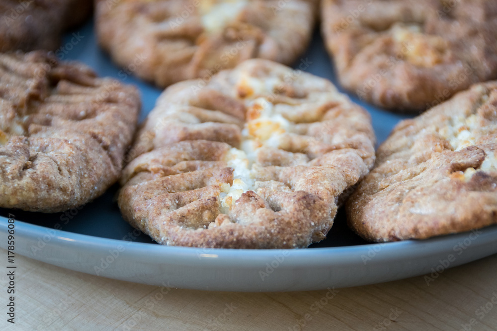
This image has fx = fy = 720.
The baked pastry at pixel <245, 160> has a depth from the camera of 23.8 centimeters.
